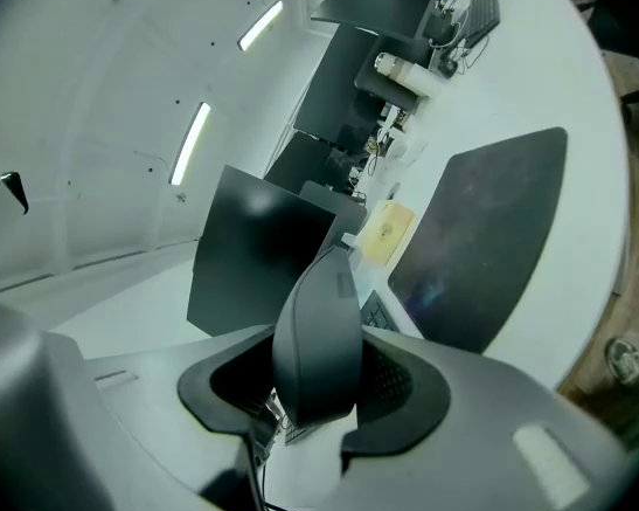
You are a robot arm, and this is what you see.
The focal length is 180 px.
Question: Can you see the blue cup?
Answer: No

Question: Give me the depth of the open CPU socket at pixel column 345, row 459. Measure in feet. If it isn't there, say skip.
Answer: skip

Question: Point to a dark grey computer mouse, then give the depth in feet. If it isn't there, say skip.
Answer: column 317, row 344, 0.3 feet

